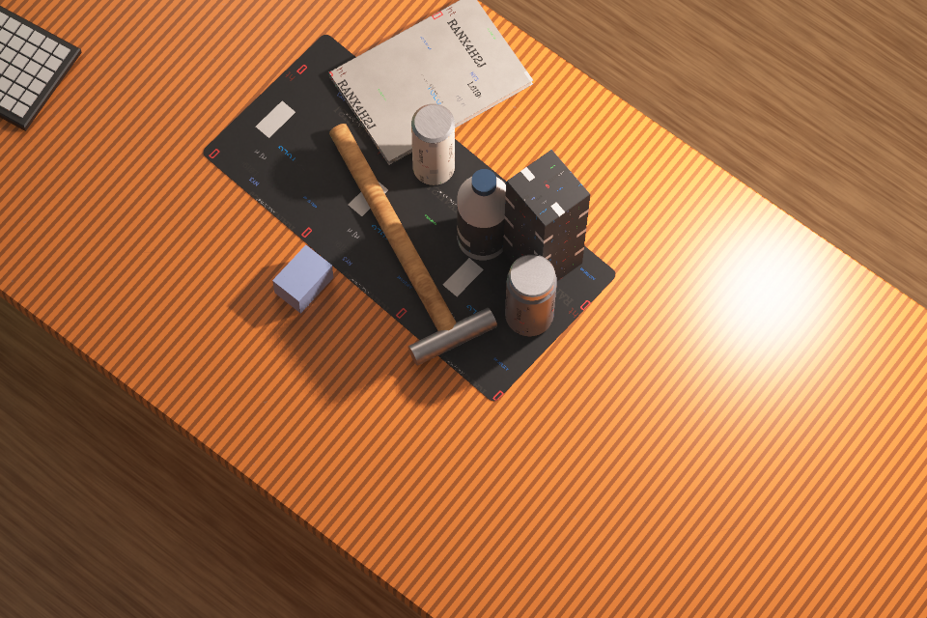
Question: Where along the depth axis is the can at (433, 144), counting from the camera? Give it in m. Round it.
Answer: Roughly 3.2 m

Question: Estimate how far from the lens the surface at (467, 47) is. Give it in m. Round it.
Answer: Roughly 3.4 m

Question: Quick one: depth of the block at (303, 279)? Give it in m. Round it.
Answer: Roughly 3.2 m

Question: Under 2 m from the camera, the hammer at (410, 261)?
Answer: No

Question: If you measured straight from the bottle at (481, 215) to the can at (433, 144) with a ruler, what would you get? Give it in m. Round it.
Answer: Roughly 0.1 m

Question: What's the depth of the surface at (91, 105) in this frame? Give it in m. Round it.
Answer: Roughly 3.4 m

